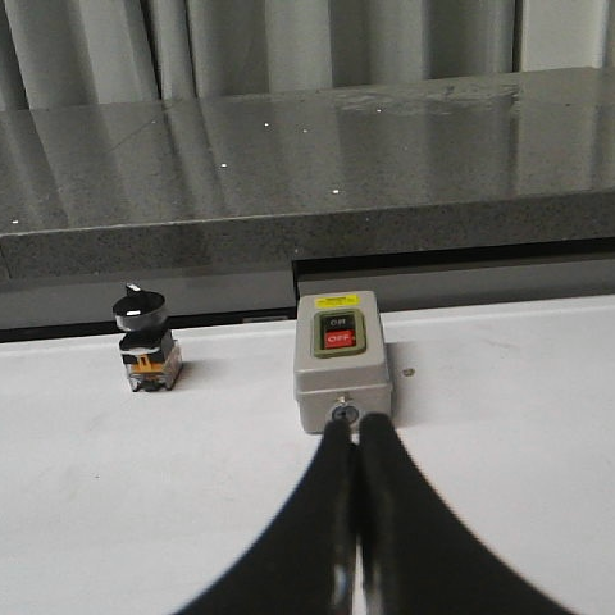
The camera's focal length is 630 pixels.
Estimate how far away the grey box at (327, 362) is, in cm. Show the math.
Real size ~ 5.7 cm
Edges: (293, 366), (387, 356)
Apparent size = sqrt((387 - 293)**2 + (366 - 356)**2) = 95 px
Distance from the camera = focal length * real size / apparent size = 630 * 5.7 / 95 = 37.8 cm
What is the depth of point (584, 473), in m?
0.351
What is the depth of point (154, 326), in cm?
43.1
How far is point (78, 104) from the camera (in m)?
1.060
